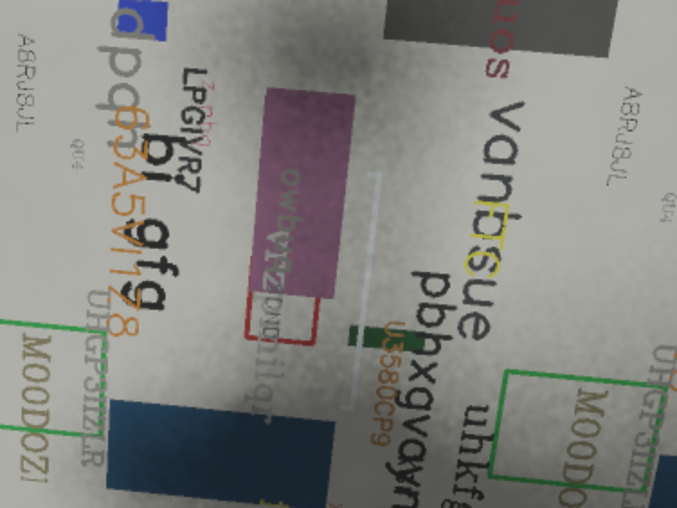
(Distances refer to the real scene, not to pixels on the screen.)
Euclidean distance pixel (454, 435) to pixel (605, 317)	5.6 cm
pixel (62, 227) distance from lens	21.5 cm
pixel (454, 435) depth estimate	23.3 cm
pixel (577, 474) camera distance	23.7 cm
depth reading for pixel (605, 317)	22.7 cm
